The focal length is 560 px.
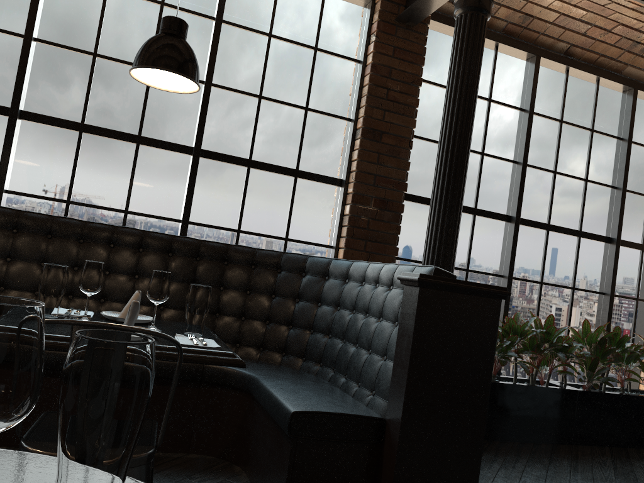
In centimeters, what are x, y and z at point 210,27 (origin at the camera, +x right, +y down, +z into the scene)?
(-86, -164, 428)

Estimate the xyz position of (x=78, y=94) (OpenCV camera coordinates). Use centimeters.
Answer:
(-173, -104, 396)

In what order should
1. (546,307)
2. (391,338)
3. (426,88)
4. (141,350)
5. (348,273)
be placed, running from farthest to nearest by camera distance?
(546,307), (426,88), (348,273), (391,338), (141,350)

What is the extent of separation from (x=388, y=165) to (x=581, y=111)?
7.60 feet

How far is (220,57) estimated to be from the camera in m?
4.30

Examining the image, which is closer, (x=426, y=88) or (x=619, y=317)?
(x=426, y=88)

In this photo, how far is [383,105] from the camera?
4.54 metres

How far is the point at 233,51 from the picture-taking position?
171 inches

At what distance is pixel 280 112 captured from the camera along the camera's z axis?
446cm

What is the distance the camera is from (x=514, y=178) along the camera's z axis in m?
5.21

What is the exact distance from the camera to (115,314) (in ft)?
8.37

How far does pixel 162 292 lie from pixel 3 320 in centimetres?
177

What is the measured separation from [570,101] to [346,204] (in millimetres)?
2629

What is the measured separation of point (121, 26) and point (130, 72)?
82.9 inches

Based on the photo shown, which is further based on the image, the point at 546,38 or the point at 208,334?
the point at 546,38

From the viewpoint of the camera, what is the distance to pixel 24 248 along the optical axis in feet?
10.8

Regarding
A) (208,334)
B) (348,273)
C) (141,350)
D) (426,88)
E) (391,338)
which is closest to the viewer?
(141,350)

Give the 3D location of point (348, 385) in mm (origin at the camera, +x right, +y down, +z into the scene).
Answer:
(136, 753, 2911)

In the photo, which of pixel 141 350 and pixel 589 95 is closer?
pixel 141 350

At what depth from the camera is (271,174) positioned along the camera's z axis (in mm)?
4427

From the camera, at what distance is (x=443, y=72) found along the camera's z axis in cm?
497

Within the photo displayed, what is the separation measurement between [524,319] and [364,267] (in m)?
2.35

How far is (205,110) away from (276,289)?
1.51m
